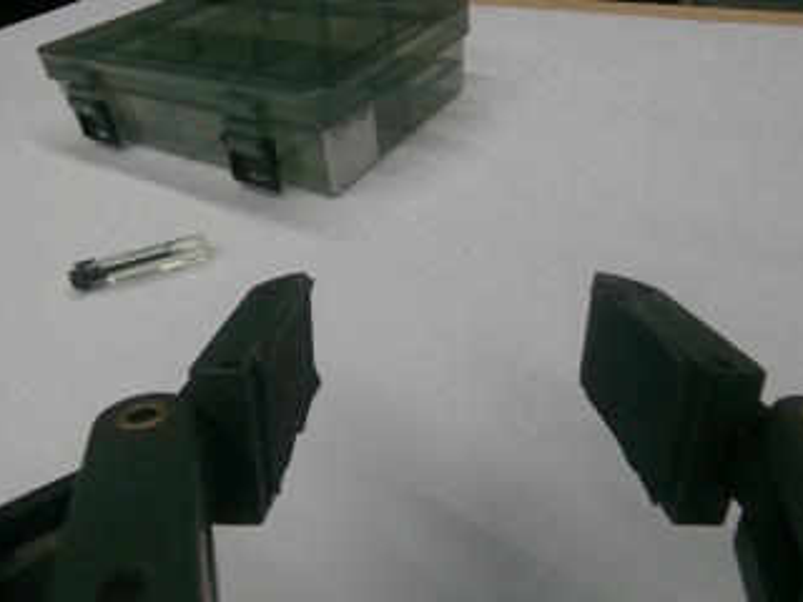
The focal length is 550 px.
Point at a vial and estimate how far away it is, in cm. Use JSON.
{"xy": [139, 262], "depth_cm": 21.2}
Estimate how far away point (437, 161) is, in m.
0.259
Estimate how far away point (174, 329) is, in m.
0.191
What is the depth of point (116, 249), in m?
0.230
